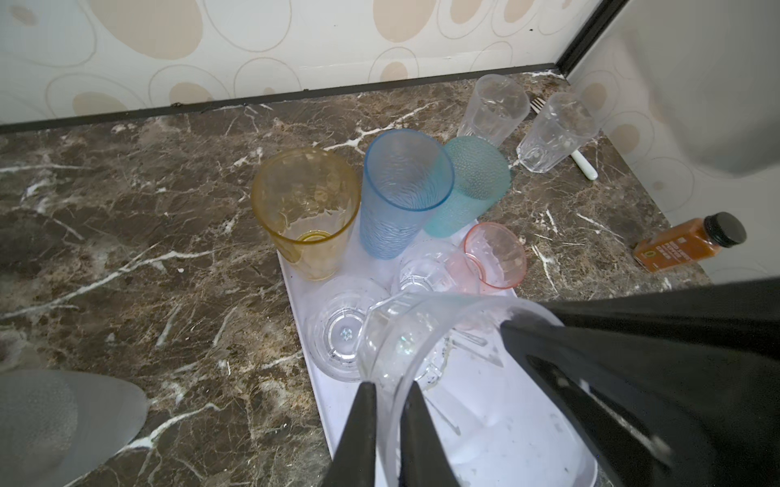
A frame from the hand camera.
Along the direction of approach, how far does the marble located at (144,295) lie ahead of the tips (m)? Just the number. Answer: 0.183
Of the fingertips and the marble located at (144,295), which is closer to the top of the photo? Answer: the marble located at (144,295)
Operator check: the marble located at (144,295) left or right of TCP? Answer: left
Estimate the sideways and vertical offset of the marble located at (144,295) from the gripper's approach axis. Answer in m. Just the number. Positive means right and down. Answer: (-0.259, 0.091)
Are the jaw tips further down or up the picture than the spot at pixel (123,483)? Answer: up
